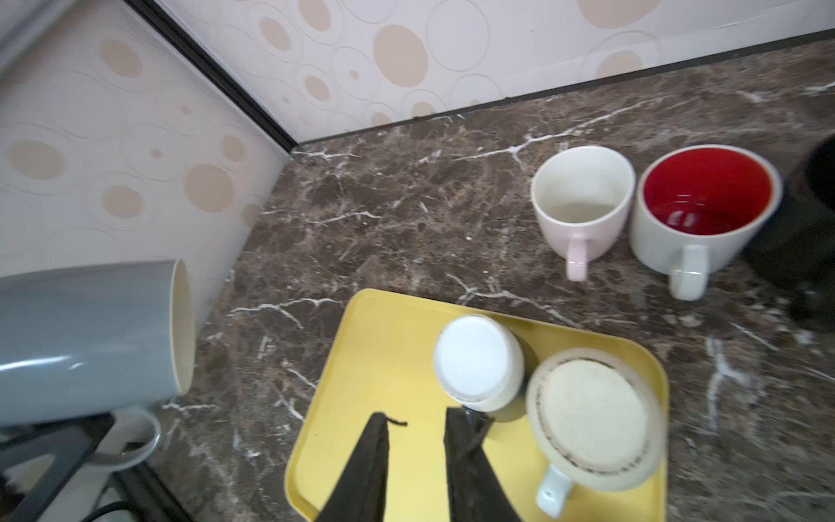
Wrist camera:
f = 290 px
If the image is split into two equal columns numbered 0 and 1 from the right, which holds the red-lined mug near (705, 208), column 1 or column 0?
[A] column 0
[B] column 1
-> A
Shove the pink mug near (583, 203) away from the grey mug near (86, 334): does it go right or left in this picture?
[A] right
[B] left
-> A
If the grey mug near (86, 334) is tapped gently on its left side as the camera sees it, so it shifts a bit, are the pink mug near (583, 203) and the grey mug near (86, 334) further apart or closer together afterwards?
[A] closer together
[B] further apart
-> A
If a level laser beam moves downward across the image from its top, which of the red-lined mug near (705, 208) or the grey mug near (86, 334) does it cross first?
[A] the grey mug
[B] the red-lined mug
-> B
